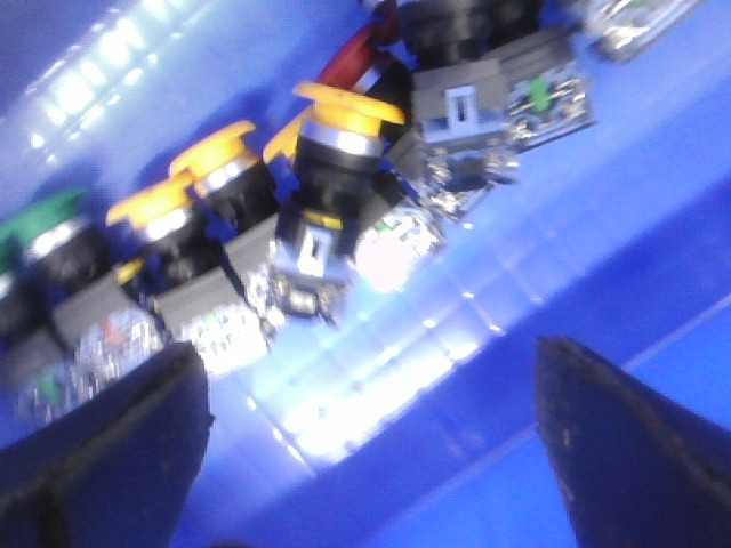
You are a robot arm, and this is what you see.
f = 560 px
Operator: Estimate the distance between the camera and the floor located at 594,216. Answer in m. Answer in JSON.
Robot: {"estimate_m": 0.241}
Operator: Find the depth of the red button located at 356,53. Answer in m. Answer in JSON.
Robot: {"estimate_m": 0.201}
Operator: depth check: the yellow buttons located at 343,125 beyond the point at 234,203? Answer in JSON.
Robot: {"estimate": false}
